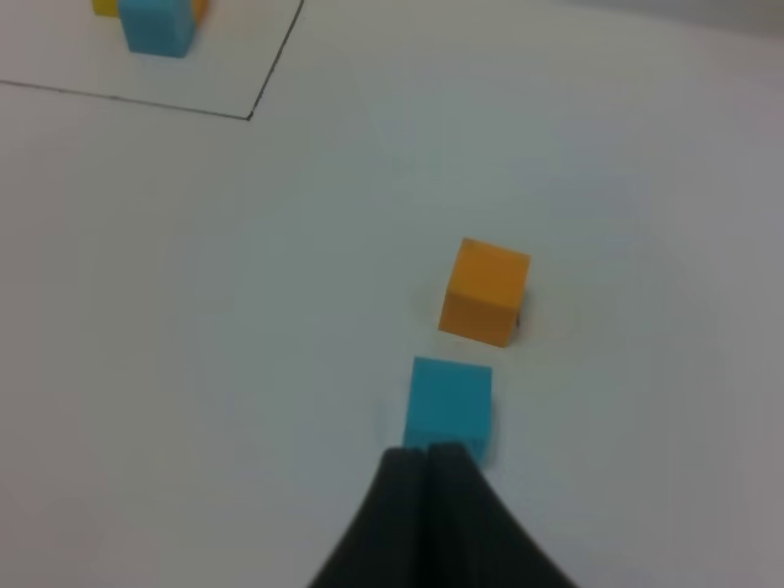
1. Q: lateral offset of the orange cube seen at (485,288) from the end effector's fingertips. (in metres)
The left-right offset of the orange cube seen at (485,288) with respect to the end effector is 0.055 m right.
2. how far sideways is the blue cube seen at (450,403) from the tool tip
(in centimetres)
The lateral move that lines the hand up with the blue cube seen at (450,403) is 3.0 cm right.
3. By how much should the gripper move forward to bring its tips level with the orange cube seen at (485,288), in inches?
The fingertips would draw even with the orange cube seen at (485,288) after a forward move of 10.7 in.
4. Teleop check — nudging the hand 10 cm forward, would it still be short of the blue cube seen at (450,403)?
Yep.
